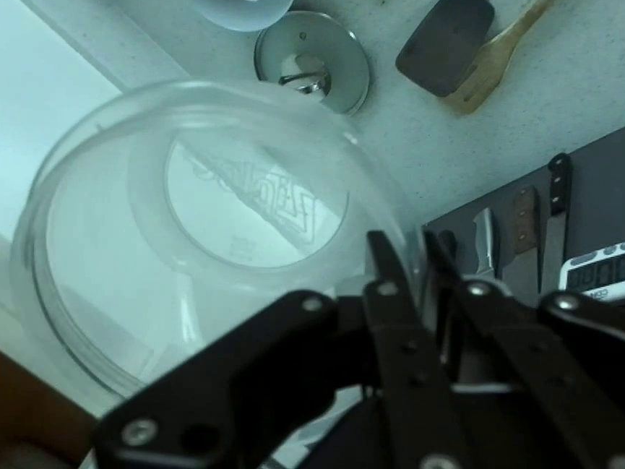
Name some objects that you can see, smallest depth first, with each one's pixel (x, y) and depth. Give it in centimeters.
1. brown handled knife: [521, 275]; 58.0 cm
2. silver handled knife: [560, 167]; 66.3 cm
3. silver handled knife: [485, 236]; 67.5 cm

